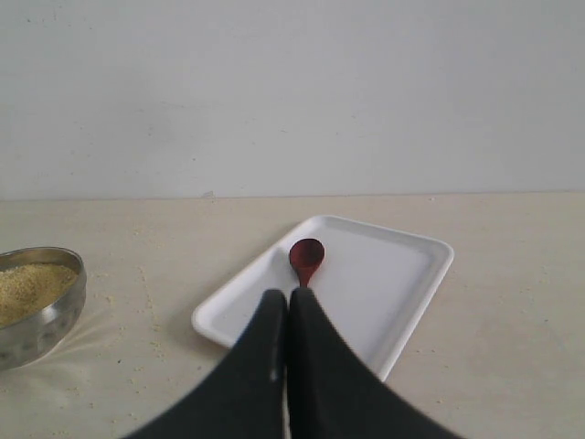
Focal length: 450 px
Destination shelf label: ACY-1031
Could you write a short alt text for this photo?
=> A dark red spoon rests on a white tray beside a metal bowl of grainy, yellowish-brown material.
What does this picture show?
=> A pale tabletop against a plain light wall holds a white tray with a dark red spoon on it and a metal bowl of yellowish-brown grainy material, with a dark gripper in the foreground.
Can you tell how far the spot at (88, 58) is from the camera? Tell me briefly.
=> I'd estimate 658 mm.
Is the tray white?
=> Yes, it's white.
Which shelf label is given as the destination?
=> The destination shelf label is ACY-1031.
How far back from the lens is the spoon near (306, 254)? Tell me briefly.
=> I'd say 526 mm.
